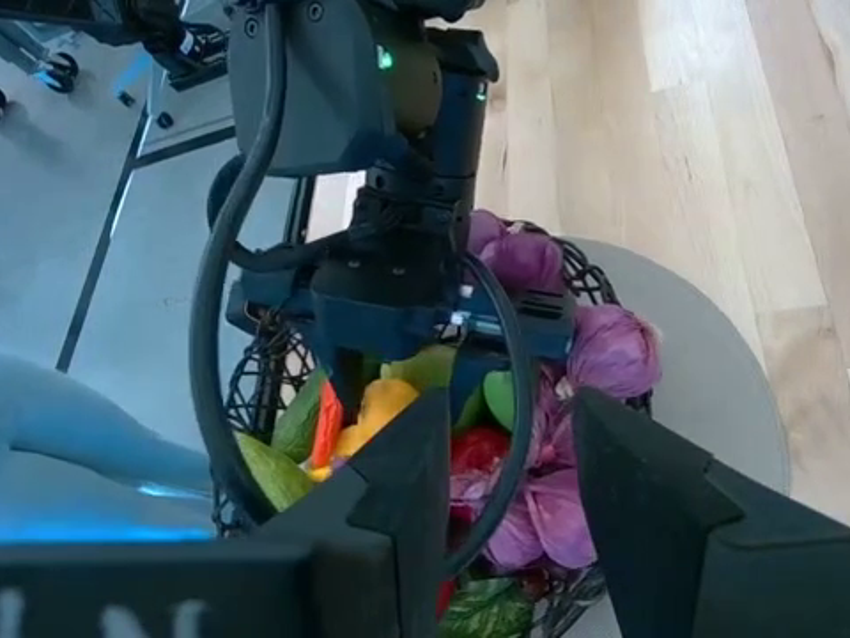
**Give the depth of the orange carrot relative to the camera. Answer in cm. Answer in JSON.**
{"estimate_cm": 42.0}

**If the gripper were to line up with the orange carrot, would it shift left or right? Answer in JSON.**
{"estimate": "left"}

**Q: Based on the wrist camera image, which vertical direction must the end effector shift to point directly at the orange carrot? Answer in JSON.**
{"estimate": "down"}

